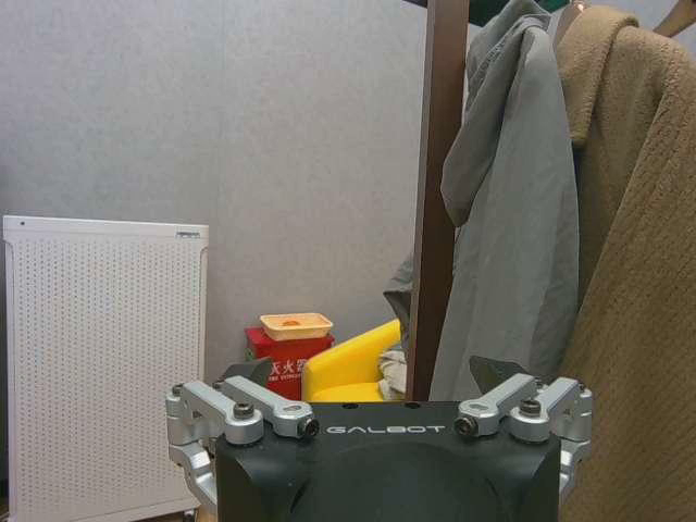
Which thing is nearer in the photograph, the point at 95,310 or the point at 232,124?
the point at 95,310

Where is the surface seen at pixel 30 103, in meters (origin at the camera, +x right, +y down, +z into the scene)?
(-1.072, -0.551, 1.432)

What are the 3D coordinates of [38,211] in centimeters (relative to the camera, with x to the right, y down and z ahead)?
(-107.0, -19.3, 146.5)

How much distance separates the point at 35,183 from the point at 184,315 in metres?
0.76

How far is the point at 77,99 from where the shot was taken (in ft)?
4.87

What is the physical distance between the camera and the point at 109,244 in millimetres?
1140

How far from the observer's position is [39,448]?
1146 mm

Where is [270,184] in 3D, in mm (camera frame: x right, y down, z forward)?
(-335, -351, 1811)

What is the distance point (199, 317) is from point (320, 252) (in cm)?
77.1

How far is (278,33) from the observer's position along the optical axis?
5.750ft

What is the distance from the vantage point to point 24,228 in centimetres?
107.0

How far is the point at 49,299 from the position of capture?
1111mm

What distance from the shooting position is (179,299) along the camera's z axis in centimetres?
124.6

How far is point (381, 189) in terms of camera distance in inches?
80.63

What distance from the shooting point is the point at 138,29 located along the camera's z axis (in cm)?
153.9

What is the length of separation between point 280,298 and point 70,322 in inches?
33.99

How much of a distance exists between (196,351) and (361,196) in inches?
42.02

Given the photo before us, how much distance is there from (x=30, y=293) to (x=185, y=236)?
15.89 inches

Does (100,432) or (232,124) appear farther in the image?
(232,124)

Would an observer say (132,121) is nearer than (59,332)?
No

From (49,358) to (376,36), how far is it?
1.78m
